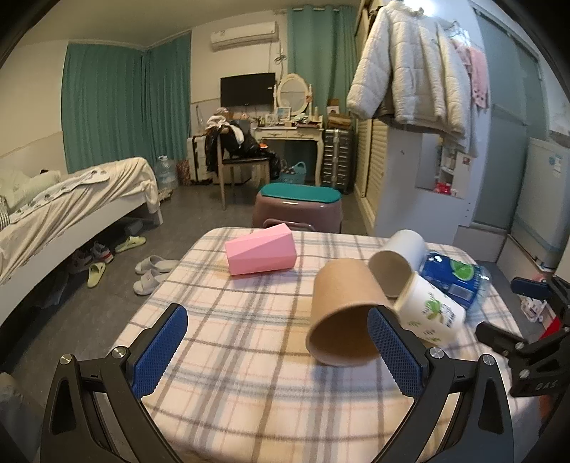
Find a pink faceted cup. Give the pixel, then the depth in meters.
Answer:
[260,253], 0.304 meters

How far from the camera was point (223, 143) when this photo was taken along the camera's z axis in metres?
1.640

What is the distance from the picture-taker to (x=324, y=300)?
0.608 ft

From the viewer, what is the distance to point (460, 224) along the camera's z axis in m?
1.079

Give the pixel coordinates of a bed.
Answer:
[71,207]

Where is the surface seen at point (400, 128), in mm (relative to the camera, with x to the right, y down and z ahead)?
(621, -580, 858)

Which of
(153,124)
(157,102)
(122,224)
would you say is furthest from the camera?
(153,124)

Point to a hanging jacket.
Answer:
(410,68)

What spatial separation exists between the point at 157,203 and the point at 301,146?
5.300 feet

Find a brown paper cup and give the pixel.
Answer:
(344, 315)

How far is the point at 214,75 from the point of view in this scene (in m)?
2.222

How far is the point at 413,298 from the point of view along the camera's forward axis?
0.622ft

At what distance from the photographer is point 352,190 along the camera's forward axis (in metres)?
2.344

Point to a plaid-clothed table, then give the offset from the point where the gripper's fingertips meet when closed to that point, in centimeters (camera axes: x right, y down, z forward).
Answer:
(249, 338), offset (-3.0, 7.1, 9.7)

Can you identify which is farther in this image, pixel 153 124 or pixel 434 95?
pixel 153 124

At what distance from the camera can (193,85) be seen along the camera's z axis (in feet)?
7.710

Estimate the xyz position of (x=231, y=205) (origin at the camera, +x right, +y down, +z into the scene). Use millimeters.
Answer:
(-426, -364, 2024)

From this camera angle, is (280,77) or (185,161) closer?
(280,77)

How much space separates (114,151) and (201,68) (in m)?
1.708

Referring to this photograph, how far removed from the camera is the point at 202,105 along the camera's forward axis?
2.492m

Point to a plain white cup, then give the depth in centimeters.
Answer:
[397,262], 25.2 centimeters

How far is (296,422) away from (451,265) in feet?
0.864

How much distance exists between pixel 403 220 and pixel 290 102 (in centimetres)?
196.0
